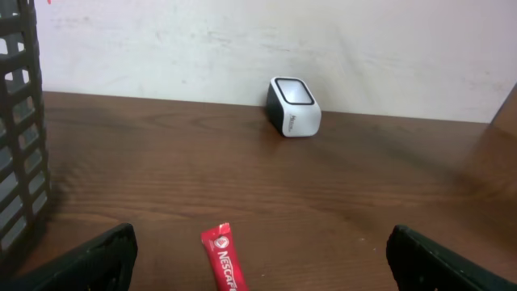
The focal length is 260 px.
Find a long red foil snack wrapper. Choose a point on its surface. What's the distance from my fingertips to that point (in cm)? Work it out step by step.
Where the fingertips would meet: pixel (257, 239), depth ≈ 9.5 cm
Long red foil snack wrapper: pixel (216, 238), depth ≈ 28.6 cm
Ahead = object depth − fingertip depth = 28.6 − 9.5 = 19.1 cm
Right of the fingertips ≈ -4.8 cm
Down from the fingertips ≈ 6.7 cm
Total distance = √(ahead² + right² + down²) = √(19.1² + (-4.8)² + 6.7²) = 20.8 cm
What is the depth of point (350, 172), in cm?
46.7
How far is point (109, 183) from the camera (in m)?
0.341
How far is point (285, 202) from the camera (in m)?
0.370
